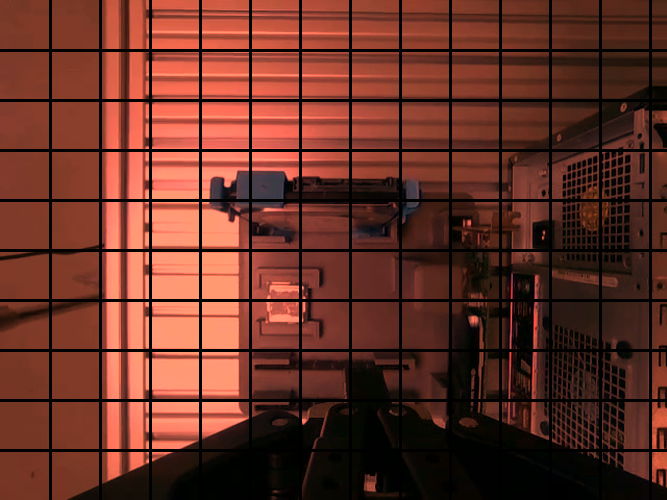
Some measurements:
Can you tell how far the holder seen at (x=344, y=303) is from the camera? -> It's 37.8 cm away.
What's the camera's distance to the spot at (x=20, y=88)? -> Approximately 116.9 cm.
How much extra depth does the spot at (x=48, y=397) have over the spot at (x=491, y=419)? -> Roughly 108.6 cm farther from the camera.
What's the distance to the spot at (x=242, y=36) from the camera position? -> It's 38.2 cm away.
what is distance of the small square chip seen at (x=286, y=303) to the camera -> The camera is 36.6 cm from the small square chip seen at (x=286, y=303).
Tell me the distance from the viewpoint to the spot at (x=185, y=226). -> Roughly 38.3 cm.
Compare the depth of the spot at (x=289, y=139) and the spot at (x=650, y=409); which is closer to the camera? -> The closer one is the spot at (x=650, y=409).
